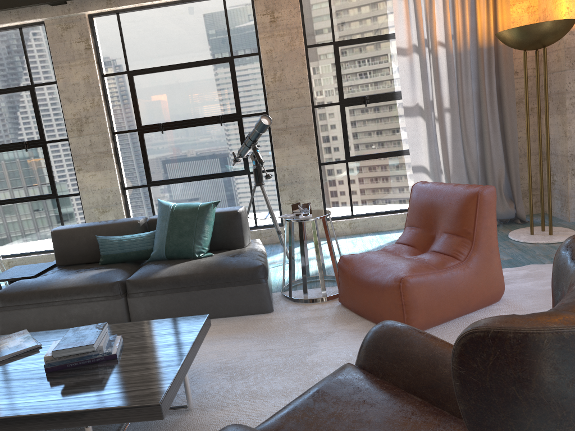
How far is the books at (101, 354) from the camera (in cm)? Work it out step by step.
Edge pixels: (43, 357), (122, 346)
Physical size ≈ 38.4 cm
Size in the image = √((122 − 43)² + (357 − 346)²) = 80 px
Focal length ≈ 500 px
Depth = focal length × physical size / size in the image = 500 × 38.4 / 80 = 240.0 cm
